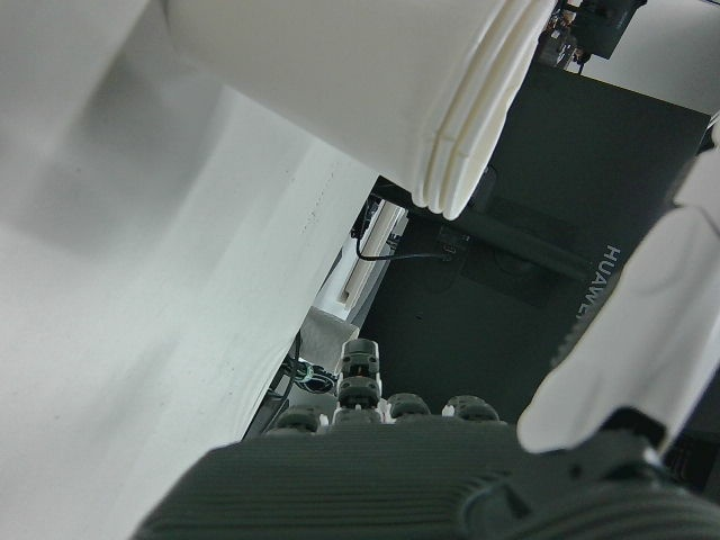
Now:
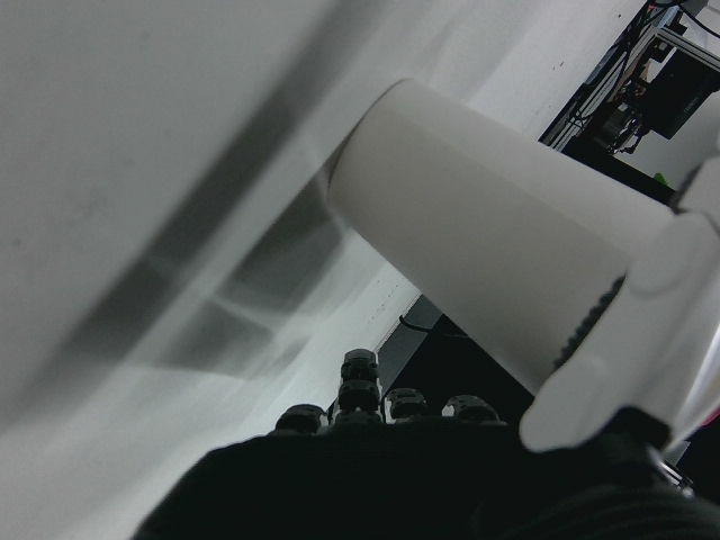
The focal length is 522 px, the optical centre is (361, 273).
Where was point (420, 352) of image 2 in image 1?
[383, 284]
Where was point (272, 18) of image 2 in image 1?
out of view
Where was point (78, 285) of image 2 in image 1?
out of view
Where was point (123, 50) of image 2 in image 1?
out of view
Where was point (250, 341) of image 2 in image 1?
[145, 205]
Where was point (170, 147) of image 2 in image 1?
out of view
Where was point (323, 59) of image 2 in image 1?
out of view
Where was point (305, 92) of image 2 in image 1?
out of view
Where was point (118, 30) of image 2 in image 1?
out of view
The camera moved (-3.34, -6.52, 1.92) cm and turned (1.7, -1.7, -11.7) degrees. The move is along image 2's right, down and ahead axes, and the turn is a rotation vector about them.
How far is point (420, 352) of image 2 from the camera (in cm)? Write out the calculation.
Same point in image 1: (383, 284)
Lens distortion: small
With the camera's turn undone = (383, 284) rotated by (-1.7, 1.7, 11.7) degrees = (394, 305)
Disparity in y = 305 − 352 = -47 px
Pixels from centre = 305 − 273 = 32 px
Depth = (focal length × move down − pixels from centre × move ahead) / disparity = (522 × (-6.52) − 32 × 1.92) / (-47) = (-3403.44 − 61.44) / (-47) = -3464.88 / (-47) = 73.7 cm
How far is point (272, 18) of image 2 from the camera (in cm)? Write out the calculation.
Same point in image 1: out of view, so can't triangulate
Depth by eye ≈ 9.8 cm
